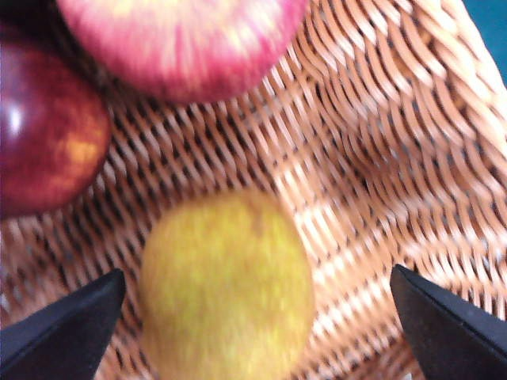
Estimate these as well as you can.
**For alignment with the red apple, what lateral step should the arm take?**
left: 0.7 inches

**how far is the golden fruit away from the gripper tips**
0.7 inches

**side-to-side offset of the dark maroon fruit from fingertips**
left: 2.4 inches

**Gripper frame: the red apple's up/down offset from the tool axis?**
up: 2.9 inches

